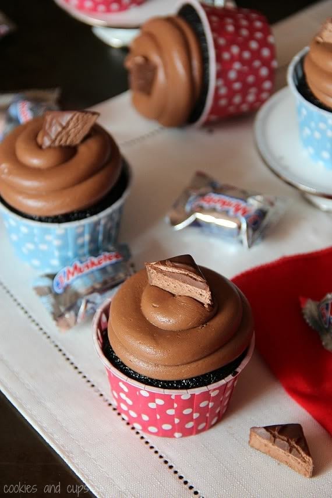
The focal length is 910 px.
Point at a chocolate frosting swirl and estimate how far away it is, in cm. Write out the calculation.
Position in the image: (178, 328)
Opposite edges: (108, 329), (251, 328)
Apparent size = sqrt((251 - 108)**2 + (329 - 328)**2) = 143 px
Real size ~ 6.1 cm
Distance from the camera = focal length * real size / apparent size = 910 * 6.1 / 143 = 38.8 cm
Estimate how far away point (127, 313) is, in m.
0.395
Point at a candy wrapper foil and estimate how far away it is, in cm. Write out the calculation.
Position in the image: (225, 210)
Opposite edges: (174, 204), (278, 217)
Apparent size = sqrt((278 - 174)**2 + (217 - 204)**2) = 105 px
Real size ~ 5.9 cm
Distance from the camera = focal length * real size / apparent size = 910 * 5.9 / 105 = 51.1 cm
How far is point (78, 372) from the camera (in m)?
0.447
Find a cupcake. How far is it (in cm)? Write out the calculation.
Position in the image: (174, 346)
Opposite edges: (162, 435), (186, 255)
Apparent size = sqrt((186 - 162)**2 + (435 - 255)**2) = 182 px
Real size ~ 7.8 cm
Distance from the camera = focal length * real size / apparent size = 910 * 7.8 / 182 = 39.0 cm
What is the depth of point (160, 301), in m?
0.389
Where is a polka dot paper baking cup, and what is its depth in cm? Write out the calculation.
Position in the image: (166, 401)
Opposite edges: (96, 350), (221, 419)
Apparent size = sqrt((221 - 96)**2 + (419 - 350)**2) = 143 px
Real size ~ 6.3 cm
Distance from the camera = focal length * real size / apparent size = 910 * 6.3 / 143 = 40.1 cm
